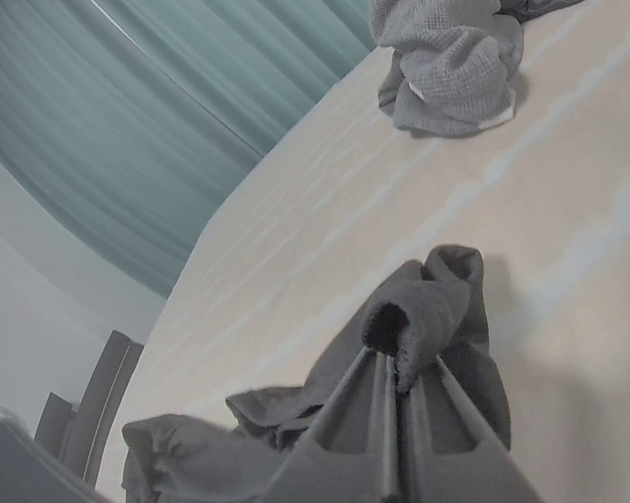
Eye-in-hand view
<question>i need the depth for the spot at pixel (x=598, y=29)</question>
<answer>97 millimeters</answer>
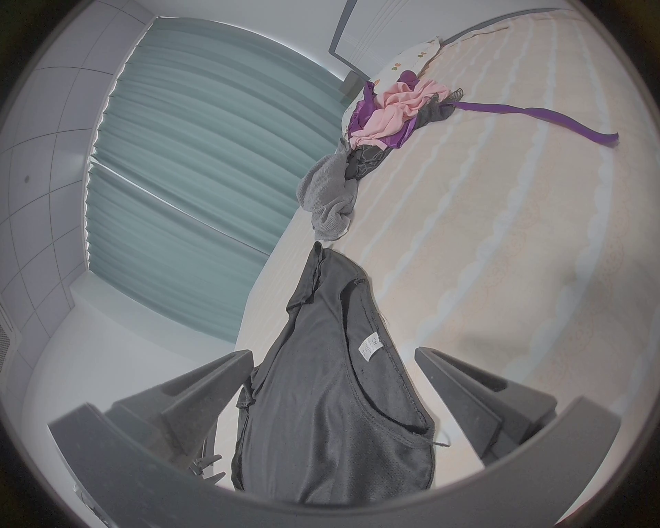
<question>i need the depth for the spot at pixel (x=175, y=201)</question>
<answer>1295 millimeters</answer>
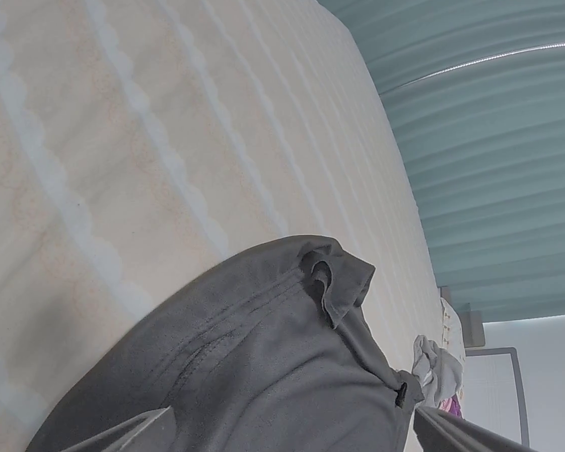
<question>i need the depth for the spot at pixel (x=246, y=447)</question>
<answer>141 millimeters</answer>
